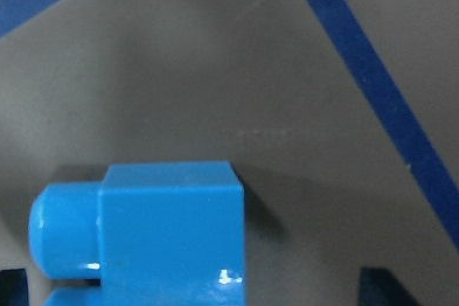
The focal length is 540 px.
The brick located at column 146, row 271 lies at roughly 0.141 m from the camera.
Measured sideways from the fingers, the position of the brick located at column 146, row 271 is 0.015 m to the left.
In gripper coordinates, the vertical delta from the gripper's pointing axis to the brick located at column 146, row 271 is 0.011 m up.
